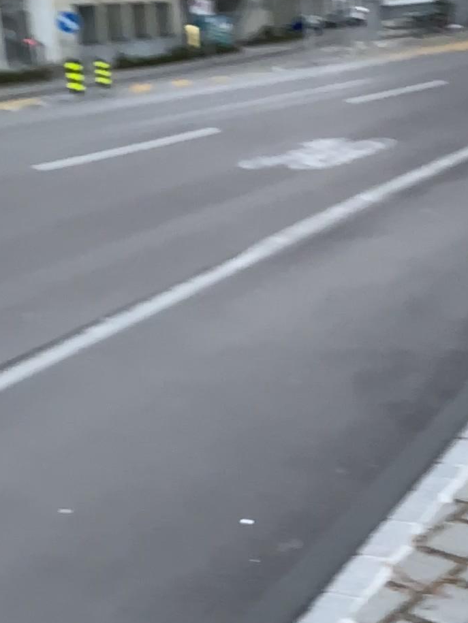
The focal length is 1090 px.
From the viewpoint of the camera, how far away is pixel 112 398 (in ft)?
15.5

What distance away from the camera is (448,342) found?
4725 millimetres

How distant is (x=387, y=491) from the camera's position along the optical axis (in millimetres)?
3488

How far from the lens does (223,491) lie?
3656mm

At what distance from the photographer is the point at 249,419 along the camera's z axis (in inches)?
166

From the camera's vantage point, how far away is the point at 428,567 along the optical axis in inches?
118

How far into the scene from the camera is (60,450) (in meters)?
4.23
